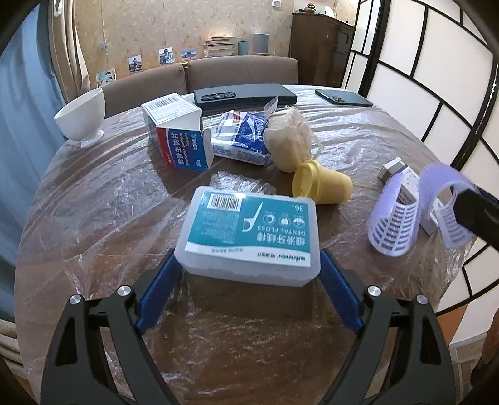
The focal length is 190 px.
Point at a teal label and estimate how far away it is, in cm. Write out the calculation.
Pixel: (251, 233)
Edge pixels: (193, 221), (309, 234)
Apparent size = sqrt((309 - 193)^2 + (234 - 221)^2) = 117 px
Actual size ≈ 6.6 cm
Distance from the camera = focal length * actual size / apparent size = 190 * 6.6 / 117 = 10.7 cm
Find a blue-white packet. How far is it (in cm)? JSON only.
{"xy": [239, 136], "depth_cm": 16.7}
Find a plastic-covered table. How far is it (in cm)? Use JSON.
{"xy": [103, 199], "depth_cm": 14.4}
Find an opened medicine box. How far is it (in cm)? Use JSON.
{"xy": [178, 136], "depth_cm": 14.4}
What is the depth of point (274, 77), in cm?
133.9
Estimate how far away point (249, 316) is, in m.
0.098
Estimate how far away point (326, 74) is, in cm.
137.2
